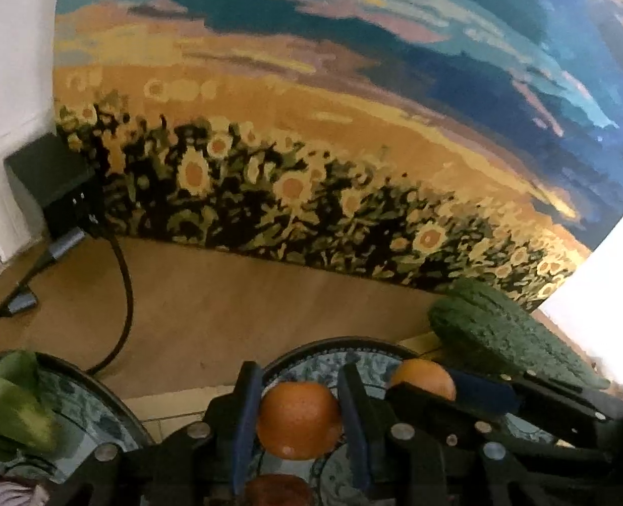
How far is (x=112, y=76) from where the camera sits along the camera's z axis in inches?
4.96

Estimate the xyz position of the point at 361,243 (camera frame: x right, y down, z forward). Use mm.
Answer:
(38, -7, 230)

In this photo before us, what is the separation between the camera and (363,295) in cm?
24.5

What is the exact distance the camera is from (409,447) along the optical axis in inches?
2.58

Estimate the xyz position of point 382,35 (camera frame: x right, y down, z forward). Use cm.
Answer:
(3.7, -11.3, 12.7)

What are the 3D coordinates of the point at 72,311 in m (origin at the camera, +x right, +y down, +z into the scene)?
(-0.155, 0.033, 0.154)

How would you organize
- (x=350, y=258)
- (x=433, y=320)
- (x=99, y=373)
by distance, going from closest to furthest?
1. (x=99, y=373)
2. (x=433, y=320)
3. (x=350, y=258)

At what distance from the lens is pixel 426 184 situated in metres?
0.19

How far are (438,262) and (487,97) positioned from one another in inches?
5.65

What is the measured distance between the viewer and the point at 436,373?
5.23 inches

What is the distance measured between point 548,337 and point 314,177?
0.793ft

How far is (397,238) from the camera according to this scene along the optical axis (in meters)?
0.23

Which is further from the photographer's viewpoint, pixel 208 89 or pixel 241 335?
pixel 241 335

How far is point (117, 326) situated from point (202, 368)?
62 mm

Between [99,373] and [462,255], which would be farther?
[462,255]

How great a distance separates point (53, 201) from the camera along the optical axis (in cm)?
11.5

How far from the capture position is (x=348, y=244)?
23.0 cm

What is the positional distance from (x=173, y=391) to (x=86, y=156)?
0.16 metres

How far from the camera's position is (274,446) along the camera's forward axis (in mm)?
100

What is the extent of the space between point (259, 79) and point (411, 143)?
95mm

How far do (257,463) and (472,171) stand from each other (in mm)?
220

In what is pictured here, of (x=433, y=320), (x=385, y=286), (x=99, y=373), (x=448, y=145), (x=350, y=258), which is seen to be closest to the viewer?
(x=99, y=373)

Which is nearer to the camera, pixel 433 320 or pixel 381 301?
pixel 433 320
